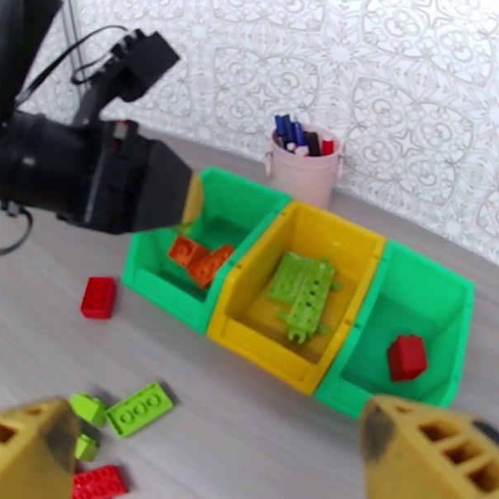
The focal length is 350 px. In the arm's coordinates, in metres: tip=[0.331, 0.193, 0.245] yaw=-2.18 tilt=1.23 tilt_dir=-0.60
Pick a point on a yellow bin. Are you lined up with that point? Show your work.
Yellow bin: at (317, 226)
Spot straight below the gripper: (238, 481)
Offset right in the picture ≈ 0.100 m
Offset up in the picture ≈ 0.259 m
Picture right, in the arm's axes = (cos(yaw), sin(yaw)) = (cos(-2.18), sin(-2.18)) = (-0.572, -0.820)
Picture up, in the arm's axes = (-sin(yaw), cos(yaw)) = (0.820, -0.572)
Move = offset right · picture right + offset up · picture up = 0.100 · (-0.572, -0.820) + 0.259 · (0.820, -0.572) = (0.155, -0.230) m
Goal = tip + move = (0.331, 0.193) + (0.155, -0.230) = (0.486, -0.037) m
Distance to move = √(0.155² + (-0.230)²) = 0.277 m
Lined up (within 0.02 m)? 0.277 ≥ 0.02, so no
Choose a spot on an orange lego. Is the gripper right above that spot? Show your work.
Orange lego: at (203, 271)
Spot straight below the gripper: (238, 481)
Offset right in the picture ≈ -0.036 m
Offset up in the picture ≈ 0.240 m
Picture right, in the arm's axes = (cos(yaw), sin(yaw)) = (cos(-2.18), sin(-2.18)) = (-0.572, -0.820)
Picture up, in the arm's axes = (-sin(yaw), cos(yaw)) = (0.820, -0.572)
Move = offset right · picture right + offset up · picture up = -0.036 · (-0.572, -0.820) + 0.240 · (0.820, -0.572) = (0.217, -0.108) m
Goal = tip + move = (0.331, 0.193) + (0.217, -0.108) = (0.548, 0.085) m
Distance to move = √(0.217² + (-0.108)²) = 0.242 m
Lined up (within 0.02 m)? 0.242 ≥ 0.02, so no
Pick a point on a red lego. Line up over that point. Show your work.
Red lego: at (408, 361)
Spot straight below the gripper: (238, 481)
Offset right in the picture ≈ 0.175 m
Offset up in the picture ≈ 0.094 m
Picture right, in the arm's axes = (cos(yaw), sin(yaw)) = (cos(-2.18), sin(-2.18)) = (-0.572, -0.820)
Picture up, in the arm's axes = (-sin(yaw), cos(yaw)) = (0.820, -0.572)
Move = offset right · picture right + offset up · picture up = 0.175 · (-0.572, -0.820) + 0.094 · (0.820, -0.572) = (-0.023, -0.197) m
Goal = tip + move = (0.331, 0.193) + (-0.023, -0.197) = (0.308, -0.004) m
Distance to move = √((-0.023)² + (-0.197)²) = 0.198 m
Lined up to begin with (within 0.02 m)? 0.198 ≥ 0.02, so no
